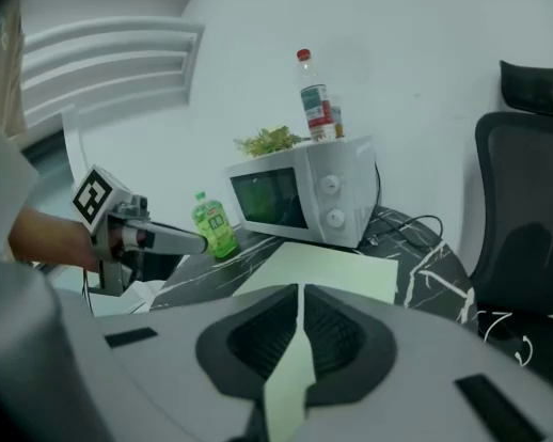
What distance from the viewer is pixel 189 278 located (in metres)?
0.480

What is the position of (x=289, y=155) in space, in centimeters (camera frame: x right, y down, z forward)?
(2.7, -14.2, 33.0)

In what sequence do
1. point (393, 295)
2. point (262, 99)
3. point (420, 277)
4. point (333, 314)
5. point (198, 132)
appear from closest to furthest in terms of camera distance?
point (333, 314), point (393, 295), point (420, 277), point (262, 99), point (198, 132)

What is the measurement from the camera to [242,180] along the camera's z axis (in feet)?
1.608

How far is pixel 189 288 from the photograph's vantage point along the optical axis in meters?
0.433

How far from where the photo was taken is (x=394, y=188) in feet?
1.658

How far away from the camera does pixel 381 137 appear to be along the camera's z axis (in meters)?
0.450

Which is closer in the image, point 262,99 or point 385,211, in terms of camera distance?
point 385,211

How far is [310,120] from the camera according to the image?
321 mm

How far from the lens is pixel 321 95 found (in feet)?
0.920

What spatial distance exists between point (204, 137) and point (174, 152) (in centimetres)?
29.1

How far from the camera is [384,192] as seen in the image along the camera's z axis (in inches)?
21.22

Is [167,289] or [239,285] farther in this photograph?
[167,289]

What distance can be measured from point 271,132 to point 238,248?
39.8 centimetres

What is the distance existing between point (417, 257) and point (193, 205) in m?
1.577

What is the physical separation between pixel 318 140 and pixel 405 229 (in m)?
0.333

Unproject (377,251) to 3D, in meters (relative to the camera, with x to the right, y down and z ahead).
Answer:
(0.235, 0.077, 0.334)

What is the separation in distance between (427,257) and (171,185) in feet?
5.328

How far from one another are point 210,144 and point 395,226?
1.377 meters

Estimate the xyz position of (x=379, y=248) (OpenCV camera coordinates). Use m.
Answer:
(0.245, 0.071, 0.340)

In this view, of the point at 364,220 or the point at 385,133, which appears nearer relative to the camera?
the point at 364,220

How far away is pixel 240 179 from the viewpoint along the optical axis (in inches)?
19.48

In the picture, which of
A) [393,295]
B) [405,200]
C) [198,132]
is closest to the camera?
[393,295]
